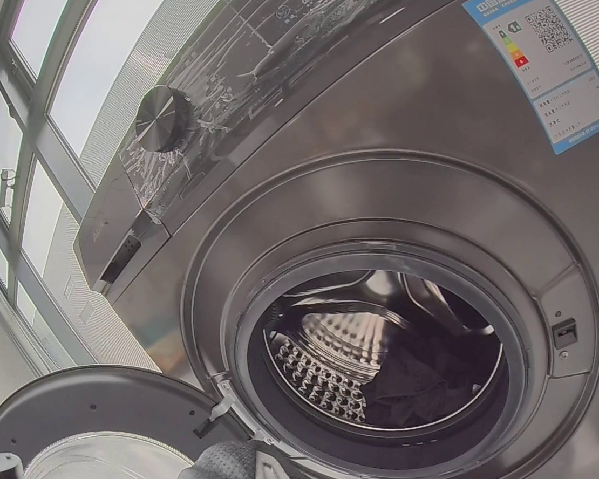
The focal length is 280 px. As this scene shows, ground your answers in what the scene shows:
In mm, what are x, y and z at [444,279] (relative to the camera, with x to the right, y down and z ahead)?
(113, 26, 211)

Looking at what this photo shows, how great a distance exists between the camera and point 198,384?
0.350 metres

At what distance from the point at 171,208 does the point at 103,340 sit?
2066mm

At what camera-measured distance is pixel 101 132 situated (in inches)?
43.92

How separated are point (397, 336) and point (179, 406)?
419 millimetres

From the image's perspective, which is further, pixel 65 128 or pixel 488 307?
pixel 65 128

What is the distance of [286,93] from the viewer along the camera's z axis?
0.199m

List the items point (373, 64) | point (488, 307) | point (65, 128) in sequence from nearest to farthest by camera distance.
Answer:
point (373, 64) < point (488, 307) < point (65, 128)

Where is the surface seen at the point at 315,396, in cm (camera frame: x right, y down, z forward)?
(3.5, 25.3, 41.7)

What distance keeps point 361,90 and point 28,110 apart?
192.2 centimetres

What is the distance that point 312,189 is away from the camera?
224 mm

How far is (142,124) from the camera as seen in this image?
23.3cm

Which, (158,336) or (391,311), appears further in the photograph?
(391,311)

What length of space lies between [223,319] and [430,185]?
24.3cm

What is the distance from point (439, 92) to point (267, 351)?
363 millimetres

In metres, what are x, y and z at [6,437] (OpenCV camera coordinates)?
(-0.361, 0.231, 0.166)

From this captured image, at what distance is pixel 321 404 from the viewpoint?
0.407 metres

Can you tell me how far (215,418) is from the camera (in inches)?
11.96

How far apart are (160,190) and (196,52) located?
130 mm

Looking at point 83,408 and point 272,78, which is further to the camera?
point 83,408

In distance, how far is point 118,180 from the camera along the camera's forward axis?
27.7 centimetres

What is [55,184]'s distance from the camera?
1101 millimetres

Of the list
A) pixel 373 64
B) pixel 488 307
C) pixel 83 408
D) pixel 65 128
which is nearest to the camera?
pixel 373 64
